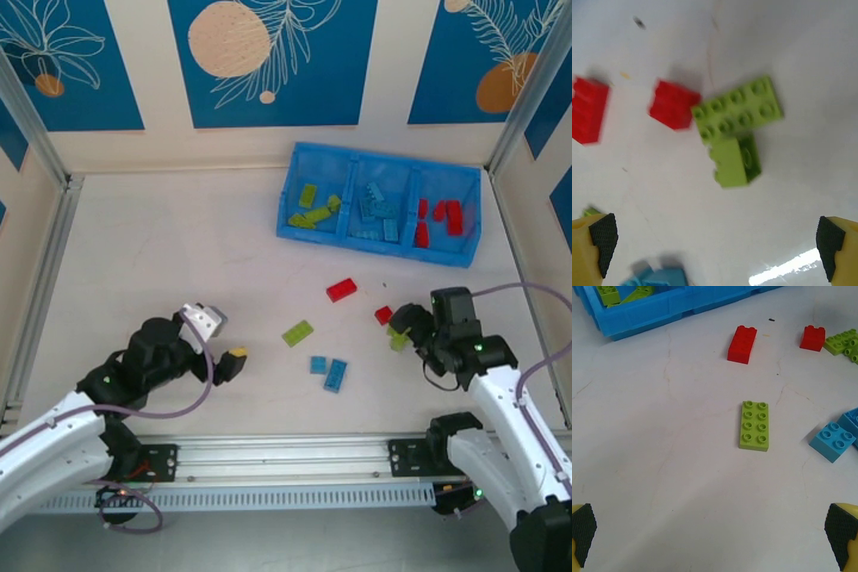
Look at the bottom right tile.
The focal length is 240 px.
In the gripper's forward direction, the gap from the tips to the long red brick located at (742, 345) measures 28.9 cm.
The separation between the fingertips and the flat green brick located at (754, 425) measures 18.9 cm.
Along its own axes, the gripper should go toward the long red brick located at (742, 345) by 5.1 cm to the right and 3.4 cm up.
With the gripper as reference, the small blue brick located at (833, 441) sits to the right.
